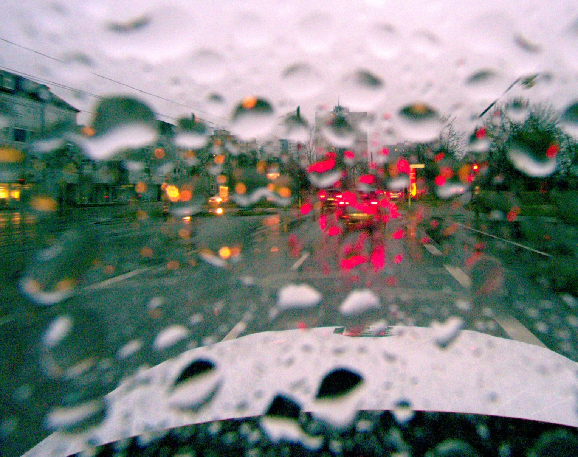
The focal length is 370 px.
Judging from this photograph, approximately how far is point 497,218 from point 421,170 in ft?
25.2

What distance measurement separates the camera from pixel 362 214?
12.9m

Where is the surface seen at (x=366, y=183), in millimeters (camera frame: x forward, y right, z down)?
(12795, 2826, -1592)

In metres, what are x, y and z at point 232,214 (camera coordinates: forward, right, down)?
(22.71, -3.13, -0.87)

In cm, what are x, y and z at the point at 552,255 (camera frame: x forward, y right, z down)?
(730, 582, 64)

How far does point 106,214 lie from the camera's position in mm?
25558

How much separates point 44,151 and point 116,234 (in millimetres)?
38447

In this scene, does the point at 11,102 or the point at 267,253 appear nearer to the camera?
the point at 267,253

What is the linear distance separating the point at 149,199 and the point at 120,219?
2.04 meters

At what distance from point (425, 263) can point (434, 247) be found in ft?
55.2

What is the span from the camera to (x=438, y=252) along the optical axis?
8.46m

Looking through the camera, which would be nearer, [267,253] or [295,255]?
[295,255]

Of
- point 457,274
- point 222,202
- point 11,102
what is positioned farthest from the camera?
point 11,102

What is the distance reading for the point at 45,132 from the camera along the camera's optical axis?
55.4 metres

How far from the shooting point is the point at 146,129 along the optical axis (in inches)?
3077

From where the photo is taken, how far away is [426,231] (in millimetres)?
24700

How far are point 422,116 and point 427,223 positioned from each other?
7.43 m

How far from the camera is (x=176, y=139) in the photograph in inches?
3157

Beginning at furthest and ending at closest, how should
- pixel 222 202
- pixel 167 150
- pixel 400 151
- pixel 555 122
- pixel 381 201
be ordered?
1. pixel 167 150
2. pixel 222 202
3. pixel 555 122
4. pixel 400 151
5. pixel 381 201

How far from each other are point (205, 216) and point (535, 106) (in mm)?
30437

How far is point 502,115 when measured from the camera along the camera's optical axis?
126 feet

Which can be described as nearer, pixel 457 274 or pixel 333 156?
pixel 457 274

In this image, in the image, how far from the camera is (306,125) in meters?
35.1
